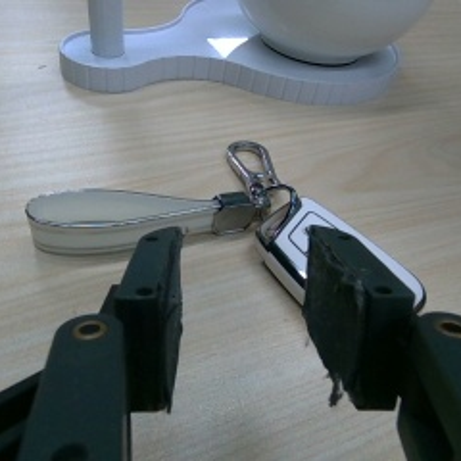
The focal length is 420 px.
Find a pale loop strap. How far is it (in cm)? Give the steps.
Location: (85, 221)
Opposite edges: (29, 221), (250, 221)
Apparent size = 250 − 29 = 221 px
Physical size ≈ 8.6 cm
Depth = focal length × physical size ÷ apparent size = 420 × 8.6 ÷ 221 = 16.3 cm
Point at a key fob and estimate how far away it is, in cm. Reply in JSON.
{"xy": [283, 229], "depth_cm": 16.4}
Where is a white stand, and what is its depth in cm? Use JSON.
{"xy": [206, 47], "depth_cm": 27.1}
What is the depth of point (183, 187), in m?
0.20
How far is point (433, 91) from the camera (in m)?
0.31
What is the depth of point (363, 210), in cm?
20.3
